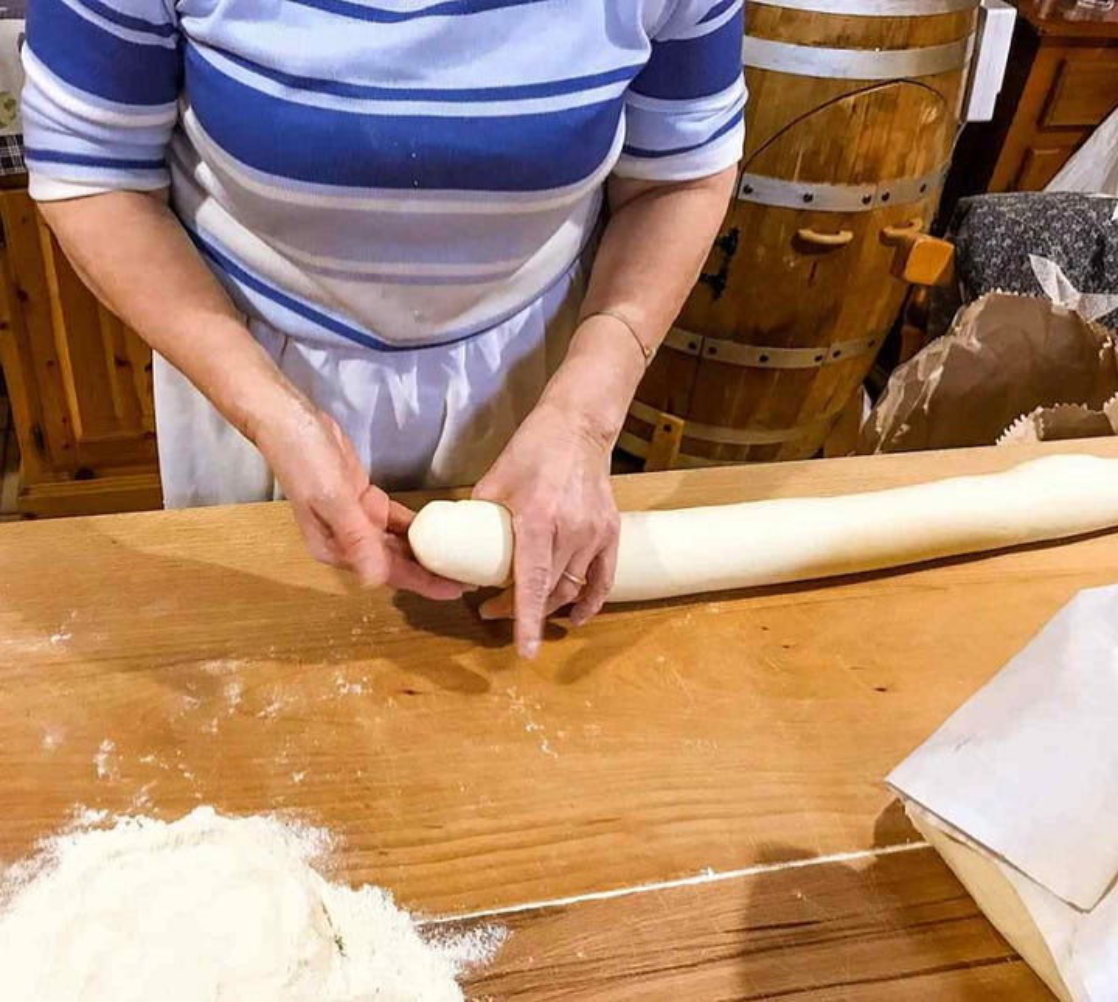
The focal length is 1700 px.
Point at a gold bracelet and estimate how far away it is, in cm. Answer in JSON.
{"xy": [628, 328], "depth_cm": 129.5}
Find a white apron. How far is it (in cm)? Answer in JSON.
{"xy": [378, 406], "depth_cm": 135.1}
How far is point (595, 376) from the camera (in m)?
1.262
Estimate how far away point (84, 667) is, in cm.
121.8
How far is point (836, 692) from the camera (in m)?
1.279
